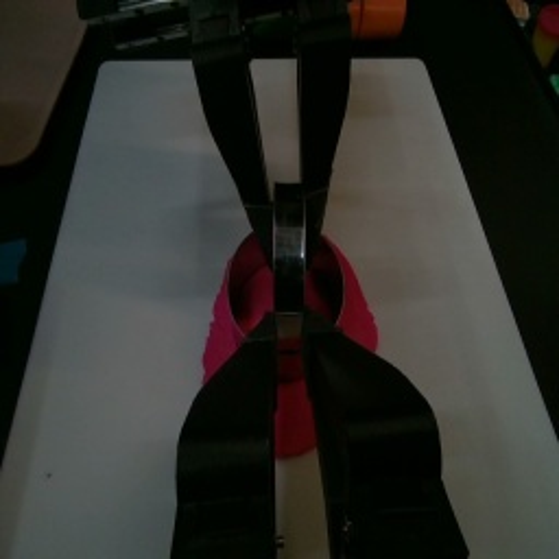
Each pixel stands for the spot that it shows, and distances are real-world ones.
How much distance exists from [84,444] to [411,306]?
6.45 inches

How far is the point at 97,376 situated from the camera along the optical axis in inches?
6.26

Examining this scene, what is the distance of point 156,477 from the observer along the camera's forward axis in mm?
147

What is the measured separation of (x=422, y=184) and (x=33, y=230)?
22.8 centimetres

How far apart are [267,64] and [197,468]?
0.23m

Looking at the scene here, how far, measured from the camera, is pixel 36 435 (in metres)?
0.15

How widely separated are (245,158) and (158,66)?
0.14 m

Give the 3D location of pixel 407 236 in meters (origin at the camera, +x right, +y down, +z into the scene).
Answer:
(0.073, -0.018, 0.194)

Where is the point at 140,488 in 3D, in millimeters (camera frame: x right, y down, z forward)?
(-59, 66, 144)

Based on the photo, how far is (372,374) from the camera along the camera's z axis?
9.2 centimetres

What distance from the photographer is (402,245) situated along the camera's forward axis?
19.2cm

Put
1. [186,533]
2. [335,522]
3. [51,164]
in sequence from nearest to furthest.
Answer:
1. [186,533]
2. [335,522]
3. [51,164]

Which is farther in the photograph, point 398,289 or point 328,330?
point 398,289

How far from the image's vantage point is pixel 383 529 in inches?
2.61

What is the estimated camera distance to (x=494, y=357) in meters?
0.17

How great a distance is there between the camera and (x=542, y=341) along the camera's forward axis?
176 millimetres

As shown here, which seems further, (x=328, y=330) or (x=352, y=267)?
(x=352, y=267)

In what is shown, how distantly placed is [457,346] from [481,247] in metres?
0.05

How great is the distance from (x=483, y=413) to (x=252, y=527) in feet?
0.45

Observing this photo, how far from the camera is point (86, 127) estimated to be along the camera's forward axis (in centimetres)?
21.5

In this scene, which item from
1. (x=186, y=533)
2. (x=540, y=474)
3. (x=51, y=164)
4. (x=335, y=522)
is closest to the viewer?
(x=186, y=533)

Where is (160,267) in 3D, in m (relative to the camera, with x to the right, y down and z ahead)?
(-0.064, -0.005, 0.182)

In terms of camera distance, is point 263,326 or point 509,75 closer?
point 263,326
